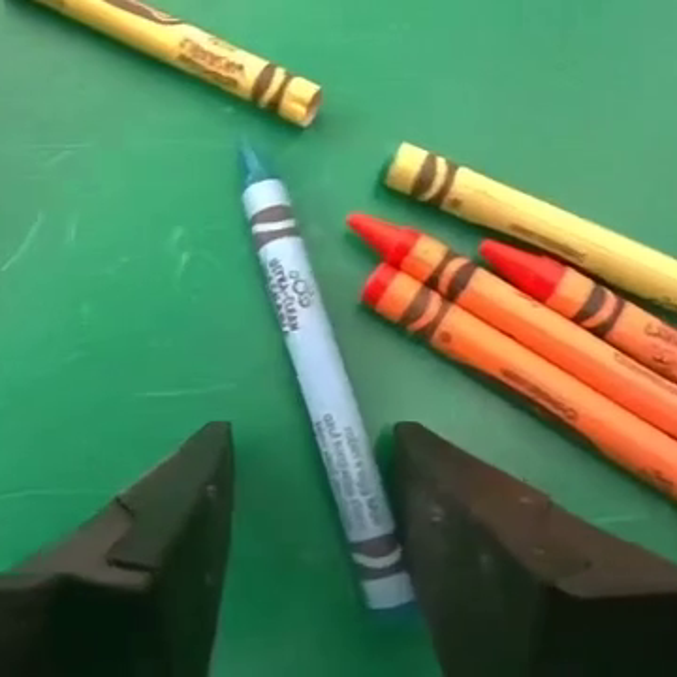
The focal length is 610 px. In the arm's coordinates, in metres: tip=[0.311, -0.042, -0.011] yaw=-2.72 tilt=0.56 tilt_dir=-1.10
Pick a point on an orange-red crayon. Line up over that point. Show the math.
Orange-red crayon: at (651, 454)
Spot straight below the gripper: (313, 450)
Offset right in the image ≈ 0.054 m
Offset up in the image ≈ -0.001 m
Image right, in the arm's axes = (cos(yaw), sin(yaw)) = (cos(-2.72), sin(-2.72)) = (-0.912, -0.409)
Image up, in the arm's axes = (-sin(yaw), cos(yaw)) = (0.409, -0.912)
Move = offset right * image right + offset up * image up = 0.054 * (-0.912, -0.409) + (-0.001) * (0.409, -0.912) = (-0.050, -0.021) m
Goal = tip + move = (0.311, -0.042) + (-0.050, -0.021) = (0.261, -0.063) m
Distance to move = sqrt((-0.050)^2 + (-0.021)^2) = 0.054 m
Lined up before moving (within 0.02 m)? 0.054 >= 0.02, so no
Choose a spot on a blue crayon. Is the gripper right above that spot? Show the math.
Blue crayon: at (358, 491)
Spot straight below the gripper: (313, 450)
Offset right in the image ≈ 0.007 m
Offset up in the image ≈ -0.006 m
Image right, in the arm's axes = (cos(yaw), sin(yaw)) = (cos(-2.72), sin(-2.72)) = (-0.912, -0.409)
Image up, in the arm's axes = (-sin(yaw), cos(yaw)) = (0.409, -0.912)
Move = offset right * image right + offset up * image up = 0.007 * (-0.912, -0.409) + (-0.006) * (0.409, -0.912) = (-0.009, 0.003) m
Goal = tip + move = (0.311, -0.042) + (-0.009, 0.003) = (0.302, -0.039) m
Distance to move = sqrt((-0.009)^2 + 0.003^2) = 0.009 m
Lined up (within 0.02 m)? 0.009 < 0.02, so yes
